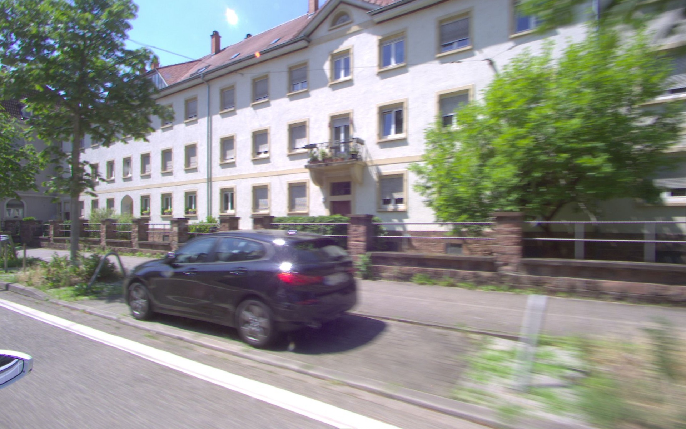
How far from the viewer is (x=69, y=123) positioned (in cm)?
951

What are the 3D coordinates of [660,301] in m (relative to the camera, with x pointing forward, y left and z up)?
(5.97, -5.40, -1.31)

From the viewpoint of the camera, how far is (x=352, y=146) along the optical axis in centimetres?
1641

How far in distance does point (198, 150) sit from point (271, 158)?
655 cm

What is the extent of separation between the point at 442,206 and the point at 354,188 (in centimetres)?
584

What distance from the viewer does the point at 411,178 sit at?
14840 millimetres

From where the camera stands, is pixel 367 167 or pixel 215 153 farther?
pixel 215 153

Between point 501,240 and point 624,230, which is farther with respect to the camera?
point 624,230

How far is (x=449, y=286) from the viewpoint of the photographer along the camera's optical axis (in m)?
7.82

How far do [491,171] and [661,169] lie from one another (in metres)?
3.88

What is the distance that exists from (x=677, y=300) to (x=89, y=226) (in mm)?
23142

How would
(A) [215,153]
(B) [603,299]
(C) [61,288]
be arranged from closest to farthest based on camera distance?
(B) [603,299]
(C) [61,288]
(A) [215,153]

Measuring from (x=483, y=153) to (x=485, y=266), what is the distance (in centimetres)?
514

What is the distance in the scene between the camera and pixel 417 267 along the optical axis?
8.33 meters

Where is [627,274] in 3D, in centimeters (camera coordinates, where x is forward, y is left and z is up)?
(629, -509, -92)

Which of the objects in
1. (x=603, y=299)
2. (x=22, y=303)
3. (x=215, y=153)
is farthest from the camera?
(x=215, y=153)

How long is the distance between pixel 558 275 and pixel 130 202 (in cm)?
3021

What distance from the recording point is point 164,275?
535 cm

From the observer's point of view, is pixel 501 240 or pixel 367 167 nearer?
pixel 501 240

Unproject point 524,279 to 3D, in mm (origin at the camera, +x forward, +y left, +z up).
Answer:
(7059, -3650, -1121)

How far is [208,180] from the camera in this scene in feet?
72.5

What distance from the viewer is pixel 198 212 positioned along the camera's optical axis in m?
22.6

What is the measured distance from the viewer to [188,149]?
23.5m
